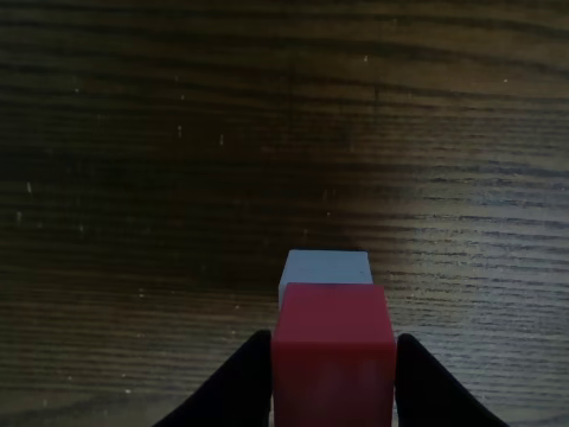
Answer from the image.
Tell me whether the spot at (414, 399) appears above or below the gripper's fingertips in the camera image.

Below.

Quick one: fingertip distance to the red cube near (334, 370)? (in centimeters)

2.0 centimeters.

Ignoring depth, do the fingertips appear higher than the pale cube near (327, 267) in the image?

No.

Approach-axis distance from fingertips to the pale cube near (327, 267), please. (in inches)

1.0 inches.

